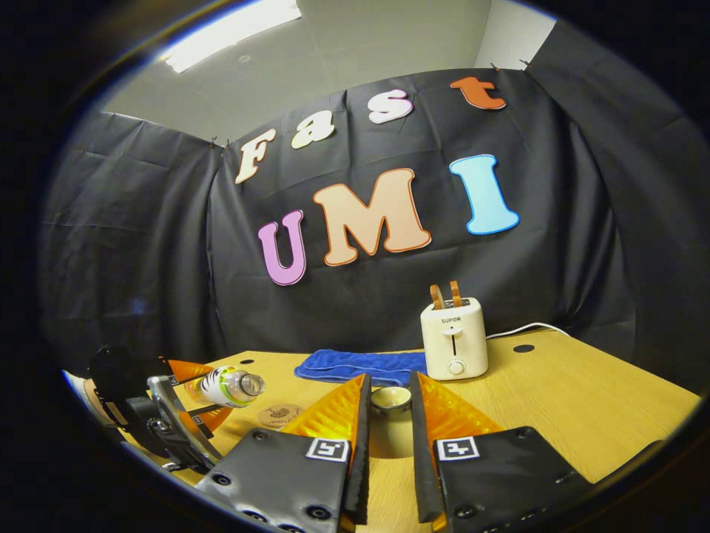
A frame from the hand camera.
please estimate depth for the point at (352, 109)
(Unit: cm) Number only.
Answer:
102.0
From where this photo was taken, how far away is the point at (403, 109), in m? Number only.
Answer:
0.883
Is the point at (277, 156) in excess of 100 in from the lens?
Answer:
No.
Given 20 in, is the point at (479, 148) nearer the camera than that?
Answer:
No.
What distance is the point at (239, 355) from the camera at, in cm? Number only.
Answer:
86.1
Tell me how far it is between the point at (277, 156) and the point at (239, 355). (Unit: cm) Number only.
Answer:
110.1
